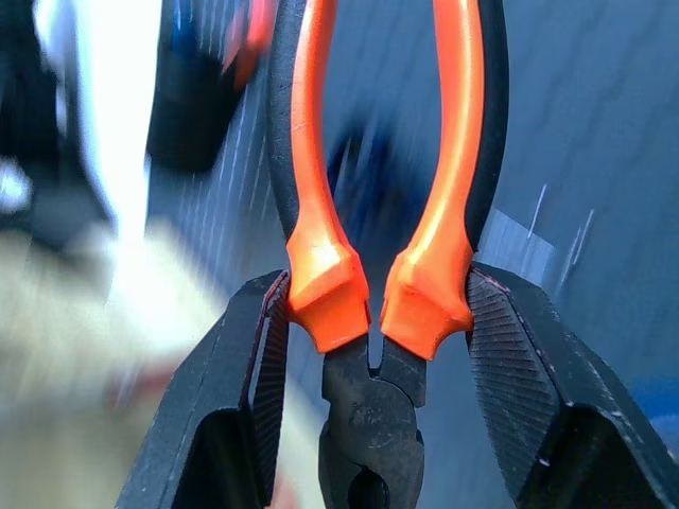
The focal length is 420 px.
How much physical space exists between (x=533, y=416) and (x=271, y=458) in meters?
0.045

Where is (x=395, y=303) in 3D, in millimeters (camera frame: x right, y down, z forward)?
(13, 11, 90)

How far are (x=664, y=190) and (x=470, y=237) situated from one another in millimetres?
163

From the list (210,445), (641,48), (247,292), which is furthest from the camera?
(641,48)

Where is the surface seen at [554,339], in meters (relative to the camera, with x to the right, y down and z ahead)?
(0.037, 0.014, 0.069)

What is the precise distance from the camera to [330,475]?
8.5 centimetres

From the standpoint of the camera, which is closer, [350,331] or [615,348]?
[350,331]

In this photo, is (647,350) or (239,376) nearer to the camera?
(239,376)

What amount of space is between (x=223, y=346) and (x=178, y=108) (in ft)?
1.058

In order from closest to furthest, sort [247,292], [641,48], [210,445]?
[210,445] → [247,292] → [641,48]

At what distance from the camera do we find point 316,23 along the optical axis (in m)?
0.100

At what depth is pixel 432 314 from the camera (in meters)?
0.088

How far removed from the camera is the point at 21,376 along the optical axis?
0.378m

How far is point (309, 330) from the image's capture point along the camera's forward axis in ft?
0.299

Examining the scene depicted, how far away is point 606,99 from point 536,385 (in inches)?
7.79

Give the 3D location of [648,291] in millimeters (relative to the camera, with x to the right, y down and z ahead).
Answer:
(156, 18, 202)

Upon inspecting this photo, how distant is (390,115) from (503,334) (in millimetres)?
247

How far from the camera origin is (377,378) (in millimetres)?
89

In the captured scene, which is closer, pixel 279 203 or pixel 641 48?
pixel 279 203

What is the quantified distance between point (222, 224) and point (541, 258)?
1.188ft

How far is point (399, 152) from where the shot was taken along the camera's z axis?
0.280 meters

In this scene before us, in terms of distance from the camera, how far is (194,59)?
0.323 meters

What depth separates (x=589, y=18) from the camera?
0.665 ft
